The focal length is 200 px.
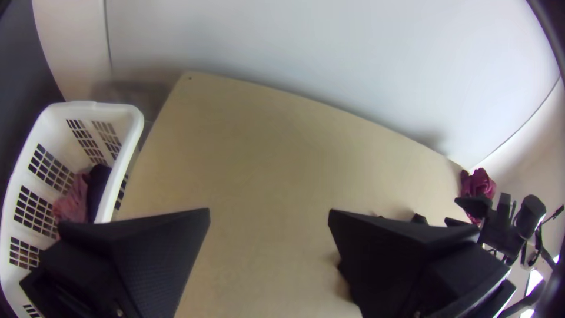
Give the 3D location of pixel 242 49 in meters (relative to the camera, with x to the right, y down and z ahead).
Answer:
(-0.069, -0.301, 0.478)

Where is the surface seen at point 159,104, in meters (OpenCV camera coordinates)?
(-0.413, -0.223, 0.673)

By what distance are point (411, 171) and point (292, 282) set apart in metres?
0.43

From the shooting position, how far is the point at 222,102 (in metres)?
0.40

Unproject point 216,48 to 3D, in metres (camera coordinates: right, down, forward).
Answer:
(-0.141, -0.310, 0.475)

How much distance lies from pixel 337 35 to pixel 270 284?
53.9 centimetres

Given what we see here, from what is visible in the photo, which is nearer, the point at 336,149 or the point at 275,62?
the point at 336,149

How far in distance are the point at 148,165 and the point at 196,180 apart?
0.09 metres

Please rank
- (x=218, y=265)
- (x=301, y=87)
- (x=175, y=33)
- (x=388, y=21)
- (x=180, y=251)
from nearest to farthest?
(x=180, y=251), (x=218, y=265), (x=388, y=21), (x=175, y=33), (x=301, y=87)

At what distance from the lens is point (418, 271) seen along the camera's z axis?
41 mm

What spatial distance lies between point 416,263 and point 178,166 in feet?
1.07

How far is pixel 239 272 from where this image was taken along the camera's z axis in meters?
0.26

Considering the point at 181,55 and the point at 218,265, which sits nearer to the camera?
the point at 218,265

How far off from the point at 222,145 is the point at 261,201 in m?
0.12

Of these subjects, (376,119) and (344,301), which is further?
(376,119)

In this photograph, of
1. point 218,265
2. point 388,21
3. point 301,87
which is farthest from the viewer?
point 301,87

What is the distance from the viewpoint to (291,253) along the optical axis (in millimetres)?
286

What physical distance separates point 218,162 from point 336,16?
0.42 metres

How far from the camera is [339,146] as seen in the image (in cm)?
41.7

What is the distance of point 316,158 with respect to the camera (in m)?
0.39

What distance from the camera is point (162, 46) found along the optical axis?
464 millimetres

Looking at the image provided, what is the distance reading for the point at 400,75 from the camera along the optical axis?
464 millimetres

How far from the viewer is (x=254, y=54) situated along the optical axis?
48.8cm
